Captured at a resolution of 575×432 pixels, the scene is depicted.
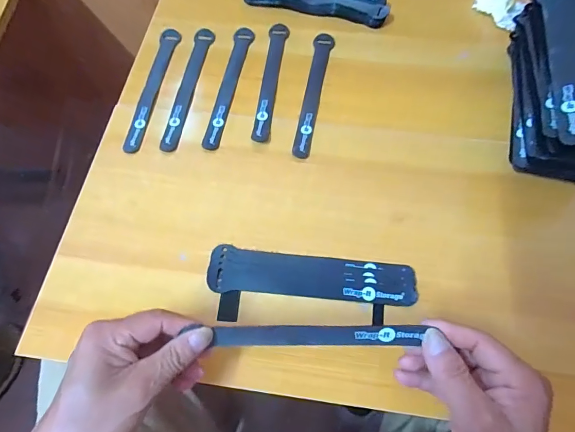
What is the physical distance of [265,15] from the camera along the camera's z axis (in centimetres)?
51.9

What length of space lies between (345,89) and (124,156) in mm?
280

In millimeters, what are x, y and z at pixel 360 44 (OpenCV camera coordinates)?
(96, -228, 497)

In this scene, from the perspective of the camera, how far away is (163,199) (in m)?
0.405

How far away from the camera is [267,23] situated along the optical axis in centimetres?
51.4

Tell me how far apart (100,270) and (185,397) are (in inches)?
6.89

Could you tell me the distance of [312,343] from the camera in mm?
293

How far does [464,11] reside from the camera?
533 millimetres

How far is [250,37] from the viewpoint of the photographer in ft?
1.660

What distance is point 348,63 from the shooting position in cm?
48.4

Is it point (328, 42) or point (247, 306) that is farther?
point (328, 42)

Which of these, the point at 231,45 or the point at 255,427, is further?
the point at 255,427

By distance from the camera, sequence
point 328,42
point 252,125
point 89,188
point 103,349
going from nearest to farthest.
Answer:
point 103,349 < point 89,188 < point 252,125 < point 328,42

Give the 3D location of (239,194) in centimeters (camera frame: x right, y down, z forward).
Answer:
(-5.4, -2.4, 41.2)

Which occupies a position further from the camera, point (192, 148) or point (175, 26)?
point (175, 26)

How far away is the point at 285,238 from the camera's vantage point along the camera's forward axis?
0.387 meters

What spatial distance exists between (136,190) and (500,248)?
0.391 metres

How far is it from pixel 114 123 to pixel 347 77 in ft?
0.970

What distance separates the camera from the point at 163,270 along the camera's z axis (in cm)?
37.0

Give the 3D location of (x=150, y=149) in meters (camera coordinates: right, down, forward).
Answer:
(-0.162, -0.078, 0.433)

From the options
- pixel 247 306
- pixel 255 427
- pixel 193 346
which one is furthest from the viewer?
pixel 255 427

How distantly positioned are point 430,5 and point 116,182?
49.6cm

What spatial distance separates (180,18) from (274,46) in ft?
0.463
